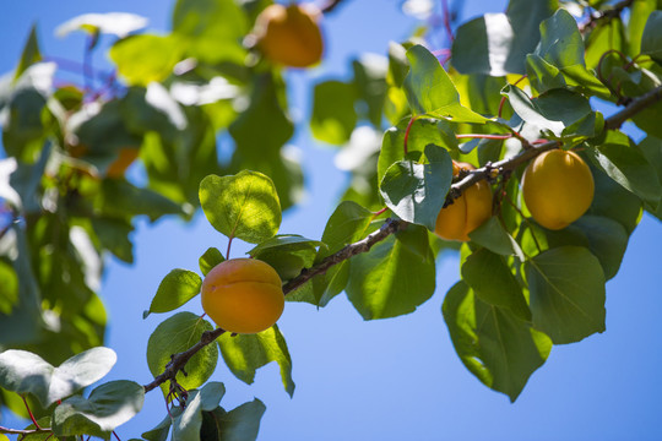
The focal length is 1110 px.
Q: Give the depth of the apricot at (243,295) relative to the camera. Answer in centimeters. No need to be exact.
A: Roughly 55 centimeters from the viewpoint.
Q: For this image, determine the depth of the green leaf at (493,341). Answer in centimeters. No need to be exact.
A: Around 67 centimeters.
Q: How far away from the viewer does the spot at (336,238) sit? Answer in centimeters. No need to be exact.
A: About 60 centimeters from the camera.
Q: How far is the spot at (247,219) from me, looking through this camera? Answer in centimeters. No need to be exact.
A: Estimated at 59 centimeters.
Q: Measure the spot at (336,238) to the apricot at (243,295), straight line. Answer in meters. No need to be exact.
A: Just about 0.08 meters.
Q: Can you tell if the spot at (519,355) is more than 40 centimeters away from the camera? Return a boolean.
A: true
